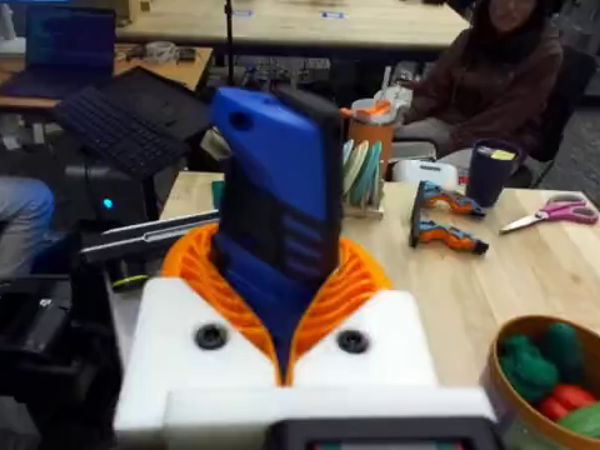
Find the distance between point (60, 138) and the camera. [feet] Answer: ~9.7 ft
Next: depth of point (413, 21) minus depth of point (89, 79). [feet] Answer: ~3.3 ft
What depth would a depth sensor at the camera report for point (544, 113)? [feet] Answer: ~5.8 ft
